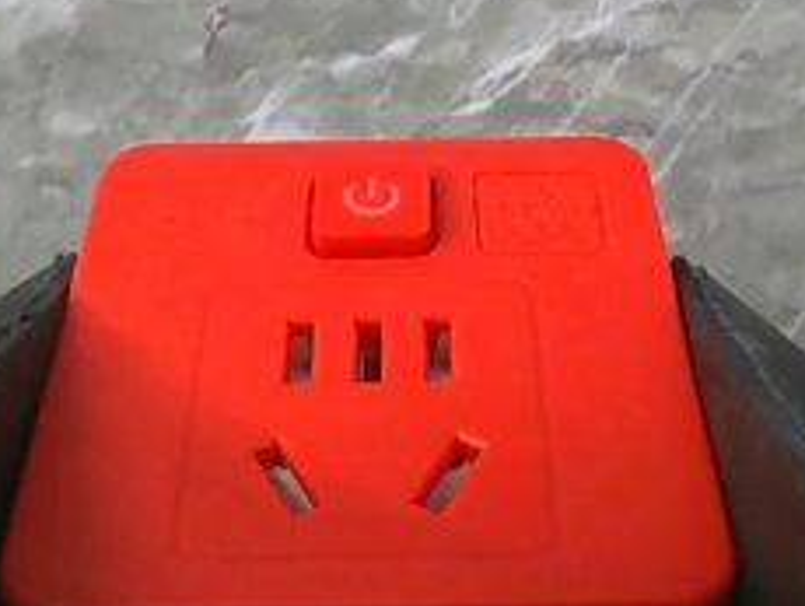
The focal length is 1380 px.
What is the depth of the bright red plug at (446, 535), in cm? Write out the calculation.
True size ~ 5.8 cm
Edge pixels: (4, 547), (728, 528)
Size in pixels = sqrt((728 - 4)**2 + (547 - 528)**2) = 724 px
Depth = focal length * true size / size in pixels = 1380 * 5.8 / 724 = 11.1 cm
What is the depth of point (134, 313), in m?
0.129
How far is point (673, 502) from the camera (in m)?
0.112
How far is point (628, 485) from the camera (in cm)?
11.3
